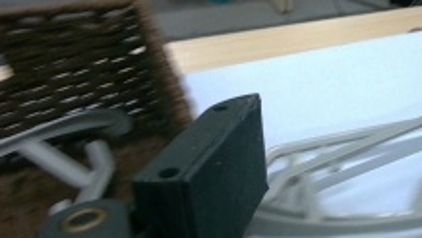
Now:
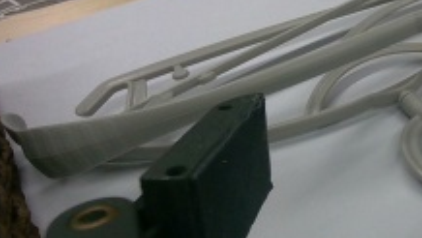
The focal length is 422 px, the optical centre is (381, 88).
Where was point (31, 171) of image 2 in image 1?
hidden
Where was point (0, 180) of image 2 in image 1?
hidden
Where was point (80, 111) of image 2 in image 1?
hidden
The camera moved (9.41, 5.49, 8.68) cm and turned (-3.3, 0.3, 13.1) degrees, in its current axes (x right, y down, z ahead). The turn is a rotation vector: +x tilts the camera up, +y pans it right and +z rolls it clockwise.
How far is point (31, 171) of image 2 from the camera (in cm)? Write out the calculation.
Same point in image 1: hidden, so can't triangulate
Depth by eye: about 23.6 cm
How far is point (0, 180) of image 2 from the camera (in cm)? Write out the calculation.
Same point in image 1: hidden, so can't triangulate
Depth by eye: about 19.6 cm
